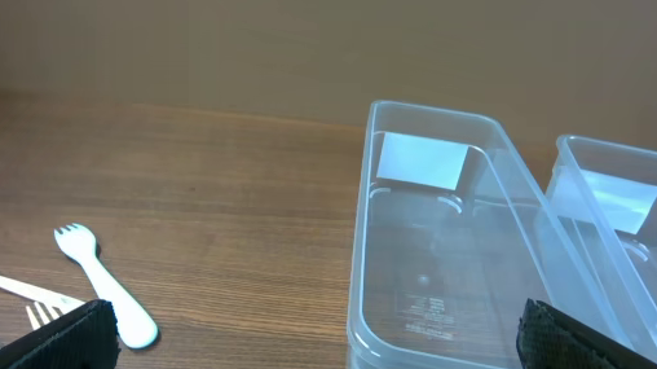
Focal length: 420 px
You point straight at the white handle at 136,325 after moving 0.12 m left and 0.14 m down.
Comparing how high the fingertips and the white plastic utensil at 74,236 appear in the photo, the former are lower.
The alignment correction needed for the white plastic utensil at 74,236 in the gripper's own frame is 0.21 m left and 0.13 m down.
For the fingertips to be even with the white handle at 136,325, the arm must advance 0.14 m.
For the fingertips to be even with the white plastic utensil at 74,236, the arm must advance 0.22 m.
